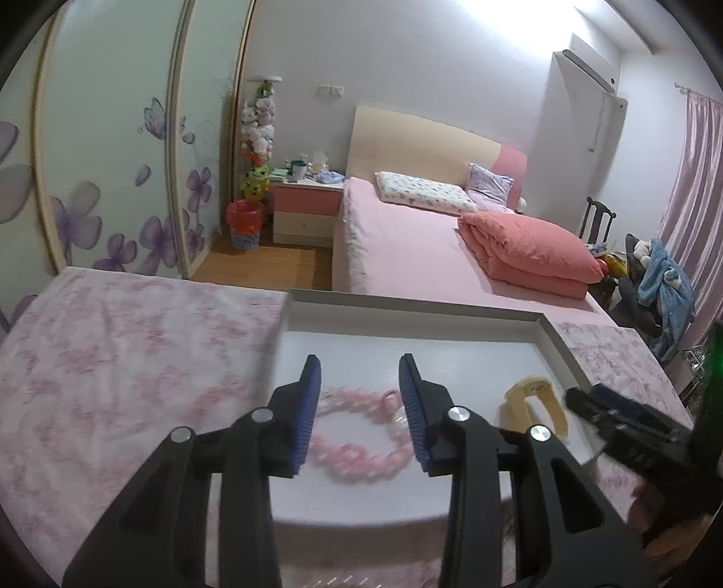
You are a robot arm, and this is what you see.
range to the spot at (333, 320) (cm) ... 28
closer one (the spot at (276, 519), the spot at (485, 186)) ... spot at (276, 519)
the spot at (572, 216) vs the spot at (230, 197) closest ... spot at (230, 197)
